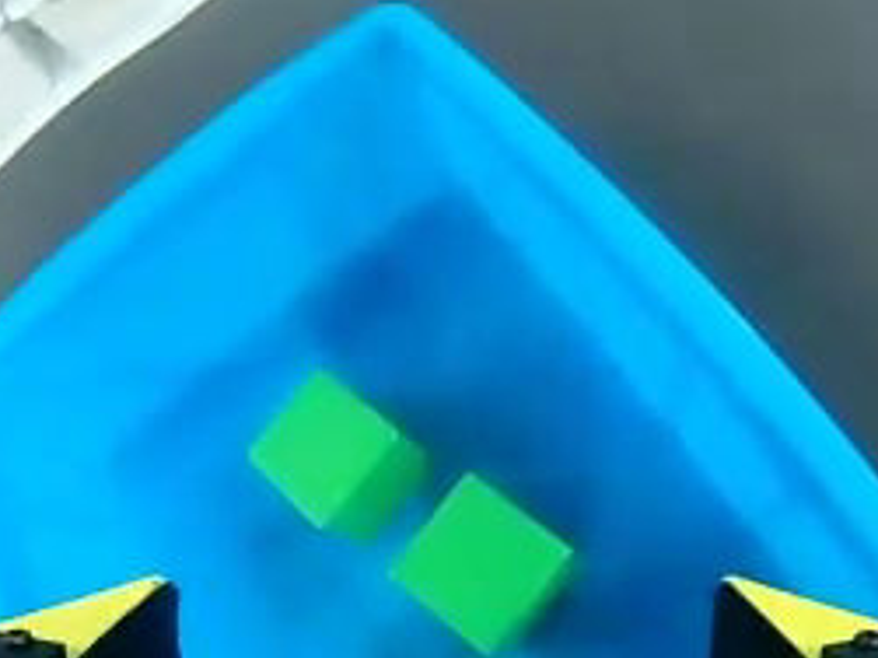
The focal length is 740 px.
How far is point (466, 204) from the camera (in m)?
0.223
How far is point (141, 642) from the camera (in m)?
0.090
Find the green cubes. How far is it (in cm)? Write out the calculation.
Location: (477, 561)
Opposite edges: (427, 523), (540, 611)
Size in pixels = sqrt((540 - 427)**2 + (611 - 523)**2) = 143 px
Real size ~ 3.1 cm
Distance from the camera = focal length * real size / size in pixels = 740 * 3.1 / 143 = 16.0 cm
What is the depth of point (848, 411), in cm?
17.6
